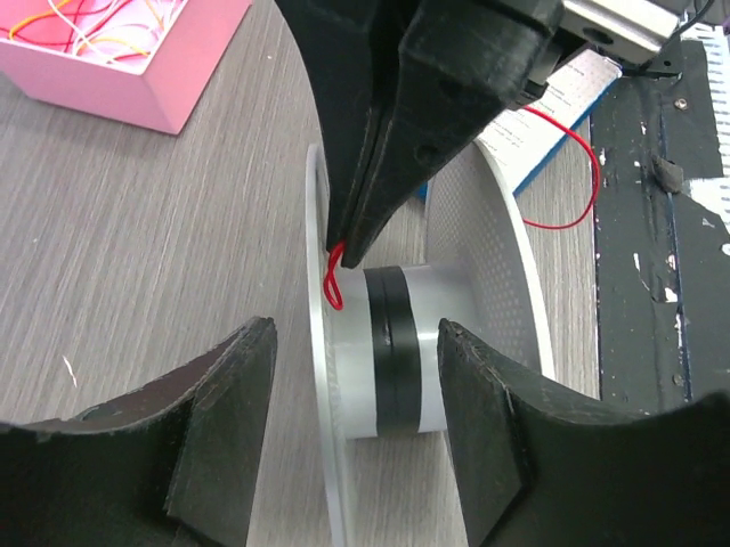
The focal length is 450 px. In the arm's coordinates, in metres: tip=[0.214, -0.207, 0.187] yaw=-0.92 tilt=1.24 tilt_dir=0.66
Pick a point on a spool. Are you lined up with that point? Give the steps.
Spool: at (373, 348)
Spot straight below the gripper: (360, 350)
Gap right in the picture ≈ 0.006 m
Gap up in the picture ≈ 0.002 m
Picture right, in the arm's axes = (cos(yaw), sin(yaw)) = (cos(-0.92), sin(-0.92)) = (0.606, -0.796)
Picture up, in the arm's axes = (-sin(yaw), cos(yaw)) = (0.796, 0.606)
Move = gap right × picture right + gap up × picture up = 0.006 × (0.606, -0.796) + 0.002 × (0.796, 0.606) = (0.005, -0.004) m
New position = tip + move = (0.214, -0.207) + (0.005, -0.004) = (0.219, -0.211) m
Length of the move = √(0.005² + (-0.004)²) = 0.006 m
Lined up (within 0.02 m)? 0.006 < 0.02, so yes
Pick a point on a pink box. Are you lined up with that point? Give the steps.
Pink box: at (153, 91)
Spot straight below the gripper: (360, 350)
Gap right in the picture ≈ -0.155 m
Gap up in the picture ≈ 0.210 m
Picture right, in the arm's axes = (cos(yaw), sin(yaw)) = (cos(-0.92), sin(-0.92)) = (0.606, -0.796)
Picture up, in the arm's axes = (-sin(yaw), cos(yaw)) = (0.796, 0.606)
Move = gap right × picture right + gap up × picture up = -0.155 × (0.606, -0.796) + 0.210 × (0.796, 0.606) = (0.073, 0.251) m
New position = tip + move = (0.214, -0.207) + (0.073, 0.251) = (0.287, 0.044) m
Length of the move = √(0.073² + 0.251²) = 0.261 m
Lined up (within 0.02 m)? 0.261 ≥ 0.02, so no
